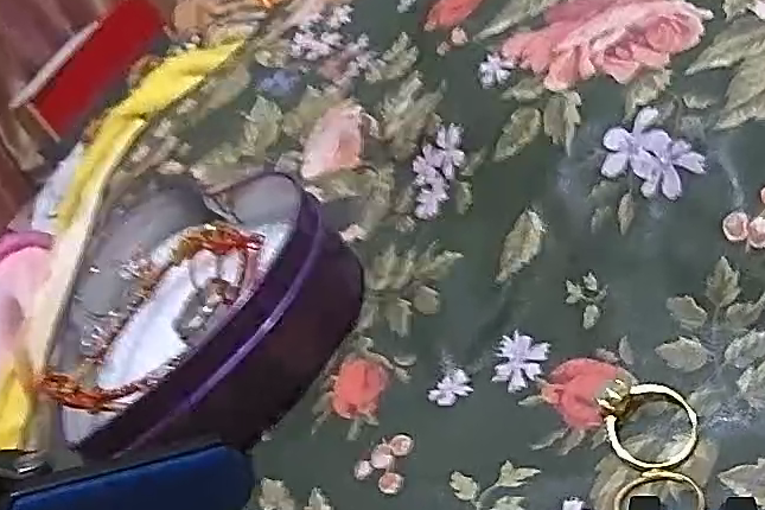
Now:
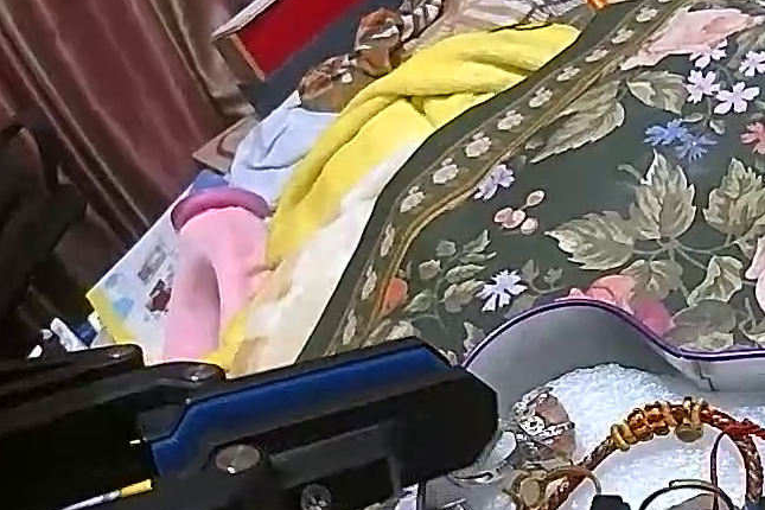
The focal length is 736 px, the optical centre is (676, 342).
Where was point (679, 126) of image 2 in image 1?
[280, 74]
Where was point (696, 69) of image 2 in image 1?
[300, 32]
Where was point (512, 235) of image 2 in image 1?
[168, 178]
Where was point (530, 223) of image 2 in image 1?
[179, 167]
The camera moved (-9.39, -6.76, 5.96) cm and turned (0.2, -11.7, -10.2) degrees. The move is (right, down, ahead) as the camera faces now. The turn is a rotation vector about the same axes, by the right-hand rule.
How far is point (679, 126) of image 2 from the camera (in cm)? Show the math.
Same point in image 1: (280, 74)
Lens distortion: too large to triangulate
Estimated depth ≈ 24.6 cm
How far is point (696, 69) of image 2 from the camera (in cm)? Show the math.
Same point in image 1: (300, 32)
Lens distortion: too large to triangulate
Estimated depth ≈ 25.9 cm
